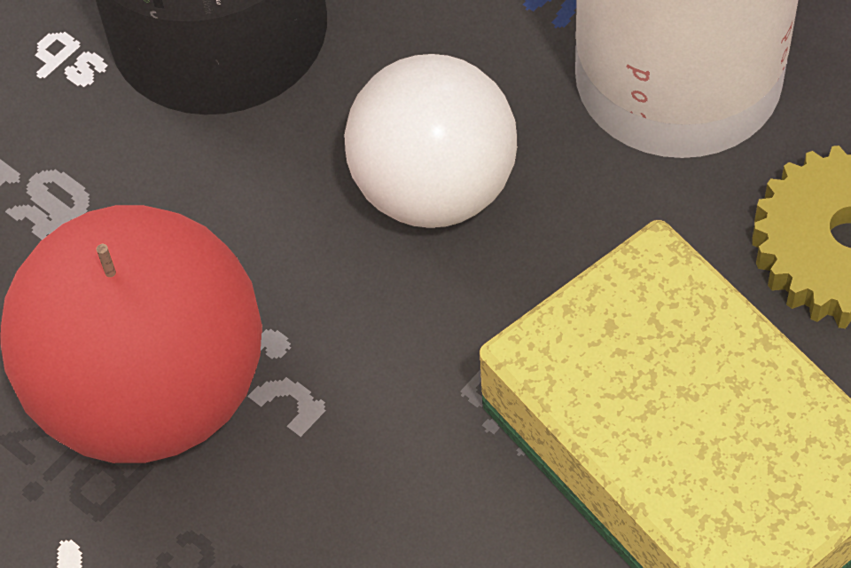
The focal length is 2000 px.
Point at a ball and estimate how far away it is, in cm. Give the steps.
Position in the image: (431, 140)
Edges: (430, 54), (430, 227)
Size in the image = 227 - 54 = 173 px
Actual size ≈ 4.2 cm
Depth = focal length * actual size / size in the image = 2000 * 4.2 / 173 = 48.6 cm
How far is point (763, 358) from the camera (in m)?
0.455
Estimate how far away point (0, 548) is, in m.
0.472
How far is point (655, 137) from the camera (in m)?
0.513
